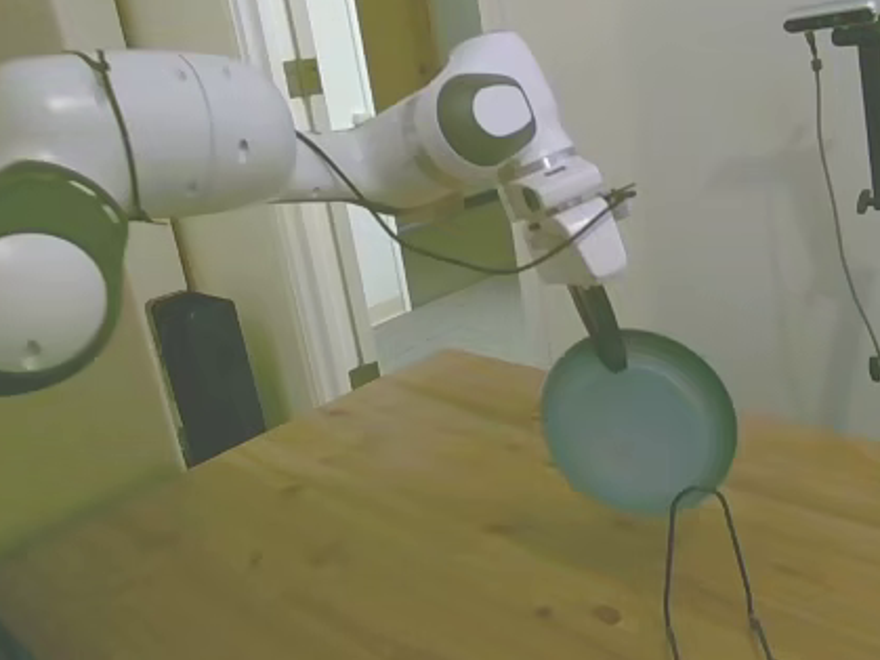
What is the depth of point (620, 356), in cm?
84.0
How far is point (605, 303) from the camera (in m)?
0.827
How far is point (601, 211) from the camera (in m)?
0.749
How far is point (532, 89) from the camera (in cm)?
79.0
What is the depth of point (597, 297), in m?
0.823
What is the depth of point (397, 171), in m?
0.755
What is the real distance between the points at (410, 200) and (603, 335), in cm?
23.2
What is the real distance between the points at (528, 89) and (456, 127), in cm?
11.1
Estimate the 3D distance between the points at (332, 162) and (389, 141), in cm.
5.3
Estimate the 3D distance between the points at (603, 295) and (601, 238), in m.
0.098
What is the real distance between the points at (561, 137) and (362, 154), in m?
0.190
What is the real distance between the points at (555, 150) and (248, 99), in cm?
31.6
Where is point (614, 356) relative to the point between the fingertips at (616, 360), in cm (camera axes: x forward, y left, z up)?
-1.0, 0.3, 0.6
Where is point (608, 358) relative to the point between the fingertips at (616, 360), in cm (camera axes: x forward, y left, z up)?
-1.2, 0.9, 0.4
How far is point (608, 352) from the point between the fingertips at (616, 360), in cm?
1.9
